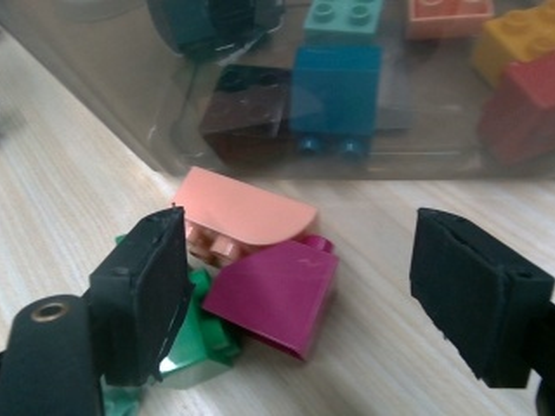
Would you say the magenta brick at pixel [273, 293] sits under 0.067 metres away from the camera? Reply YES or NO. NO
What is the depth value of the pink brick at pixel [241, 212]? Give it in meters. 0.122
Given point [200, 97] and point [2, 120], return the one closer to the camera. point [200, 97]
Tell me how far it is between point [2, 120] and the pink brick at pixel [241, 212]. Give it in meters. 0.175
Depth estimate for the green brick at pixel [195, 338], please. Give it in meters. 0.105
